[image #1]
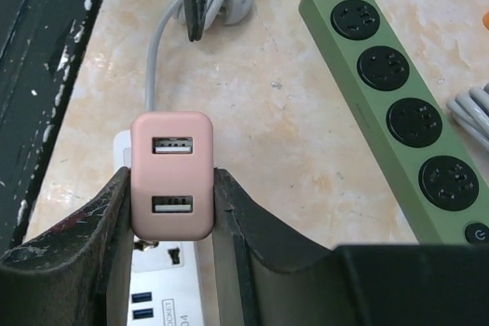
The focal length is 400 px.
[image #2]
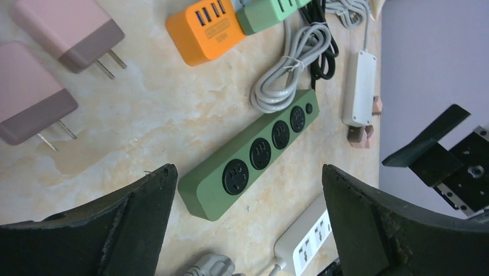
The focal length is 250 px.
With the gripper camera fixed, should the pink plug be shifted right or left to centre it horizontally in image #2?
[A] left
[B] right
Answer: B
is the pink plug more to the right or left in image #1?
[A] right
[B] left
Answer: B
